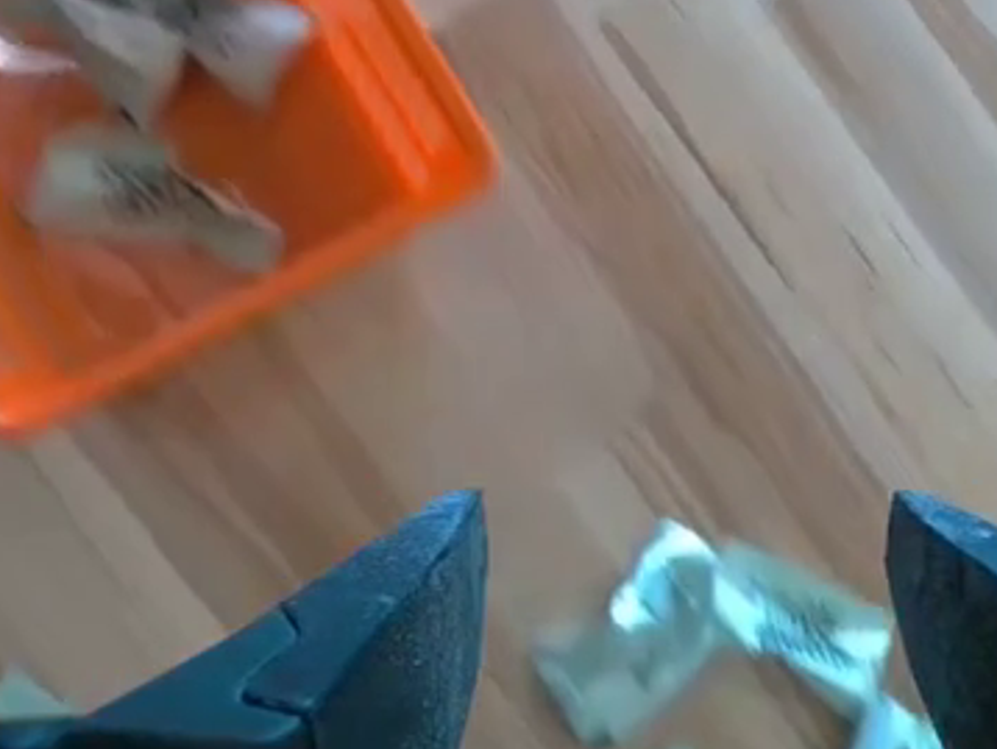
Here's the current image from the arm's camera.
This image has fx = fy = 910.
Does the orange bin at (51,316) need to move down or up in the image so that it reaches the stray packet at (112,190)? Up
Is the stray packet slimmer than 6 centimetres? Yes
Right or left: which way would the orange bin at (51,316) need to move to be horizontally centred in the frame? Right
